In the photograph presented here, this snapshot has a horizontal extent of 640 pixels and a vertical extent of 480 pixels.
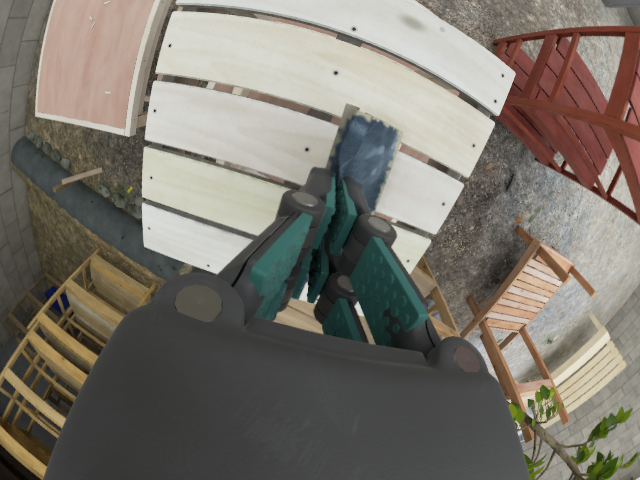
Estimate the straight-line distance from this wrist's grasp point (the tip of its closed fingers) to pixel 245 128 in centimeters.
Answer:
14.8

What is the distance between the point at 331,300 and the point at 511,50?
148.9 cm

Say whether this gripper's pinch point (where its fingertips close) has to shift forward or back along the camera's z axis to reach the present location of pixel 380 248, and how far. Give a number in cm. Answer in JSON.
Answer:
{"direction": "back", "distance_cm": 5.2}

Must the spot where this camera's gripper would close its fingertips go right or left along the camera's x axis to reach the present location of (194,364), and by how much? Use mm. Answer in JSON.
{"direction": "left", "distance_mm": 17}

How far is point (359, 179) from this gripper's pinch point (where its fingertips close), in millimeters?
44

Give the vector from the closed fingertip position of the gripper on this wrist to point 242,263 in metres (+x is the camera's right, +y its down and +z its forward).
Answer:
(-0.018, 0.012, -0.075)

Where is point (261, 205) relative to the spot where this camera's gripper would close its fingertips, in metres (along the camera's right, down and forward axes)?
(-0.061, -0.029, 0.128)

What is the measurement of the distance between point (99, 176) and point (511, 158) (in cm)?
274.5

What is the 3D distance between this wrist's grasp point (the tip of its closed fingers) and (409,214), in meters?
0.16

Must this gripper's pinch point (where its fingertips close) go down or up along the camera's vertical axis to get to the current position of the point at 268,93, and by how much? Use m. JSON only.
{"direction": "up", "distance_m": 0.125}

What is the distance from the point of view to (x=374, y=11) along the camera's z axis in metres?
0.15

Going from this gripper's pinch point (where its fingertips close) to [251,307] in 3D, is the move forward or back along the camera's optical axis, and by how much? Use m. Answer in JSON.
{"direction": "back", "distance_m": 0.078}

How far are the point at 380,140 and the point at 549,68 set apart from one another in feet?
3.50

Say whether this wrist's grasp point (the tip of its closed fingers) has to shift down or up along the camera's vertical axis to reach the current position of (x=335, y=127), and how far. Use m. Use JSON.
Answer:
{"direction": "up", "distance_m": 0.095}

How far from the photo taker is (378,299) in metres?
0.07

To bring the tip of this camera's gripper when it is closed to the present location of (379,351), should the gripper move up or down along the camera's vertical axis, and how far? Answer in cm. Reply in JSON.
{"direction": "down", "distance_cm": 2.9}

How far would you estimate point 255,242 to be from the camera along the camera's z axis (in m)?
0.07

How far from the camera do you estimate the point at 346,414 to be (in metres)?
0.03

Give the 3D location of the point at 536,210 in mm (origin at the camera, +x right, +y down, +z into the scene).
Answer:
(1533, -209, 1326)

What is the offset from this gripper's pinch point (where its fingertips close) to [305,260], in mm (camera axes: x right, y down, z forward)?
(-7, 15, -19)
